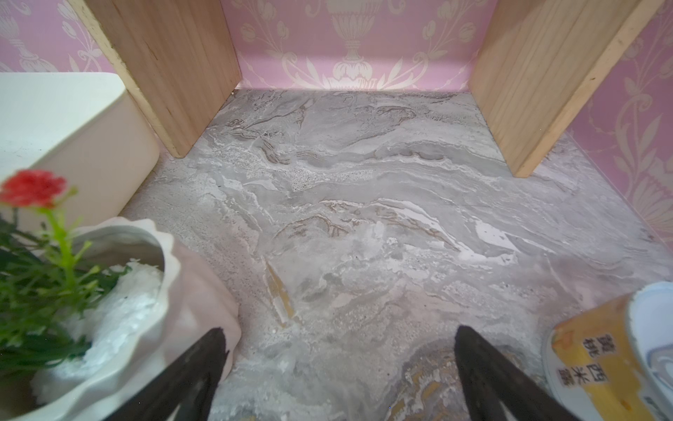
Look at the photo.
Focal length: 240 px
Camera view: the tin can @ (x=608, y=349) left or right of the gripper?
right
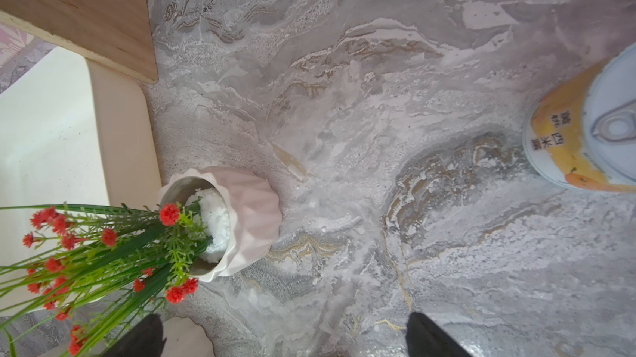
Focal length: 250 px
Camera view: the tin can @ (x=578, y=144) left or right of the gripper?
right
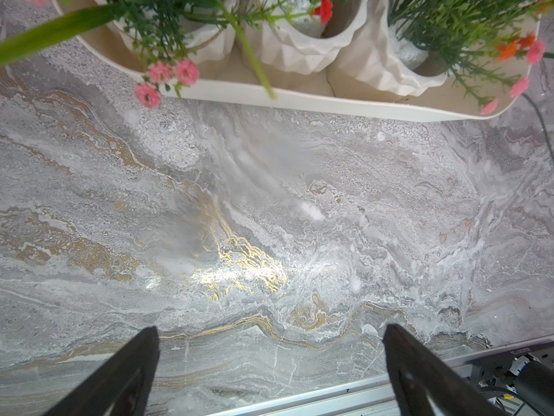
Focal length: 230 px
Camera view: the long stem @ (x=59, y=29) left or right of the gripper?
left
